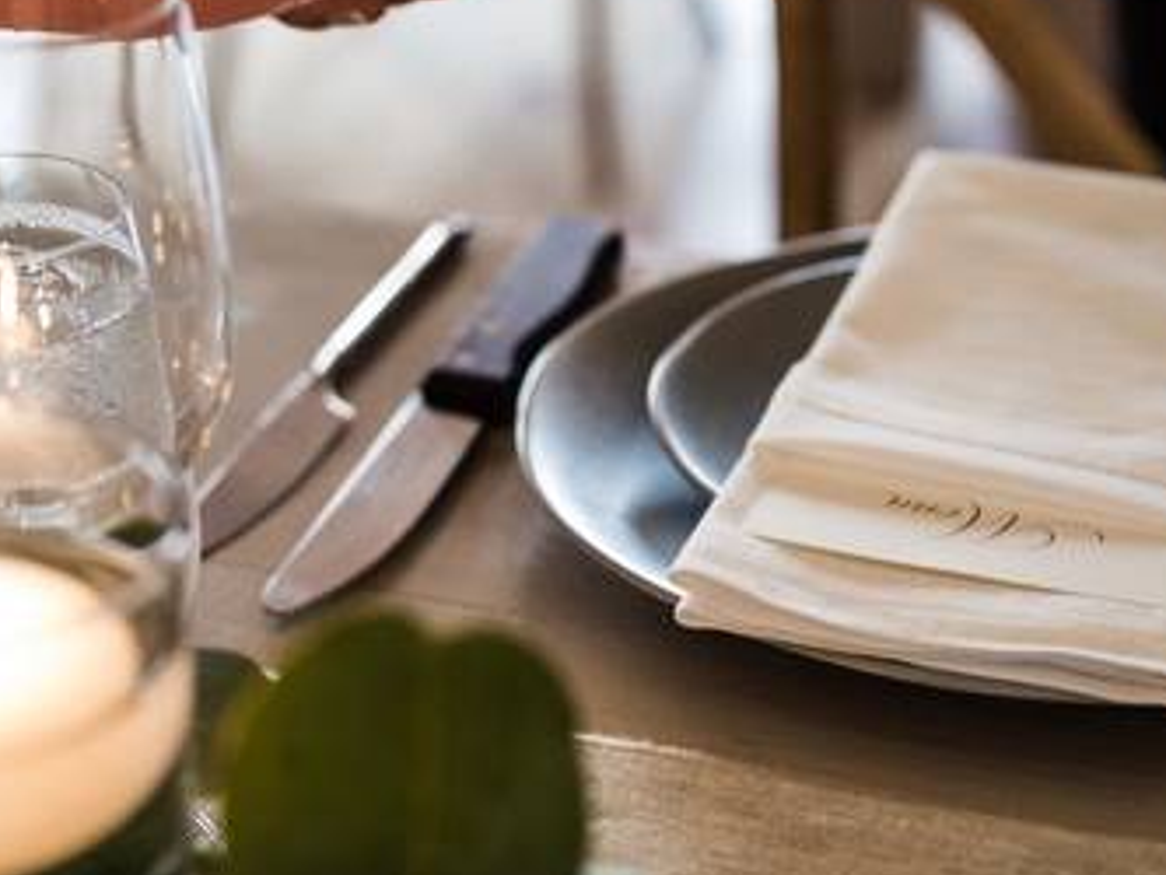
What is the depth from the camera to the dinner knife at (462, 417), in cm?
92.5
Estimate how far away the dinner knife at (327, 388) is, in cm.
91.6
